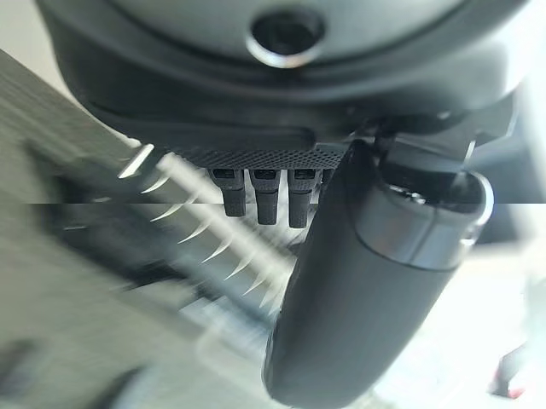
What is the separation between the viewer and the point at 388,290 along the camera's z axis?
6.6 cm

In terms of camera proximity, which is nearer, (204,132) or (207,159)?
(204,132)

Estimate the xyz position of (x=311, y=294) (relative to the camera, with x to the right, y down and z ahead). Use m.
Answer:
(0.008, 0.024, 0.077)

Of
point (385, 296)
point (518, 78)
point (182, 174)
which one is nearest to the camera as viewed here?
point (518, 78)

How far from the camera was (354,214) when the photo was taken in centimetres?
6.2

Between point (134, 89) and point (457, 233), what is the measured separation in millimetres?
76

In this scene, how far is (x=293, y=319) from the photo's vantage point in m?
0.09

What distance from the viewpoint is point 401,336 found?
0.08 m

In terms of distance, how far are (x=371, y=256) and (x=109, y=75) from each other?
68 millimetres

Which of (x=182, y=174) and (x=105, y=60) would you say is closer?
(x=105, y=60)

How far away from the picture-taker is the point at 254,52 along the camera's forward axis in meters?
0.05

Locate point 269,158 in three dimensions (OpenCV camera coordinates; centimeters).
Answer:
(-0.5, -1.9, 8.9)

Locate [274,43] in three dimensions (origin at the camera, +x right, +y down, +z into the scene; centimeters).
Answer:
(-0.2, -3.0, 4.5)

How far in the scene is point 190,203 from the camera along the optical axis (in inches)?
12.32

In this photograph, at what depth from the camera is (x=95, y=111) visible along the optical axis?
61 mm

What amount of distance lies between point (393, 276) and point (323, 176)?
0.291 ft

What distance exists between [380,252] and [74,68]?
0.08m

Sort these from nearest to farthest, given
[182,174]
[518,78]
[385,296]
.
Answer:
[518,78] < [385,296] < [182,174]

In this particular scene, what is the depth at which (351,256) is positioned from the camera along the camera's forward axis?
0.215 ft

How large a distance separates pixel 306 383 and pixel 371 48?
0.329 feet

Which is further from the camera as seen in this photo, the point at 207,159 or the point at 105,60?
the point at 207,159

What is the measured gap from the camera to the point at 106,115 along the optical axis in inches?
2.40
